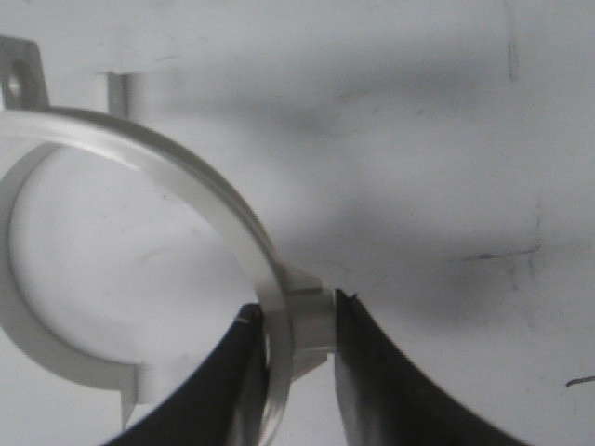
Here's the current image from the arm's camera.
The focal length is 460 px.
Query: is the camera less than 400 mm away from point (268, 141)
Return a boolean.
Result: True
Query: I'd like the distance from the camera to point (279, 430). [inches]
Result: 8.9 in.
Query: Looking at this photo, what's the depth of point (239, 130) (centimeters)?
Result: 20.0 cm.
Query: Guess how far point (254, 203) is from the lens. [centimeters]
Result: 20.5 cm.
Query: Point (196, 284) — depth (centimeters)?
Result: 21.1 cm.
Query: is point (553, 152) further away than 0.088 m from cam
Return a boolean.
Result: True
